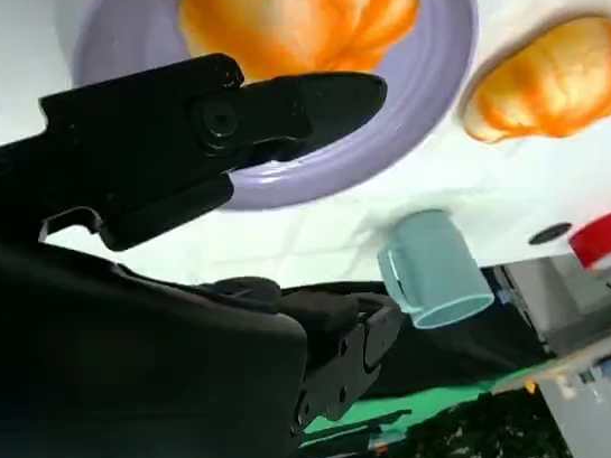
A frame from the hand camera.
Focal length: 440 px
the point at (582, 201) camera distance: 0.504 m.
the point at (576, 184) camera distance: 0.459 m.
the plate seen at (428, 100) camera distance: 0.266 m.
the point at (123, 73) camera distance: 0.203 m.
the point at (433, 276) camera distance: 0.399 m.
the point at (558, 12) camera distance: 0.249 m.
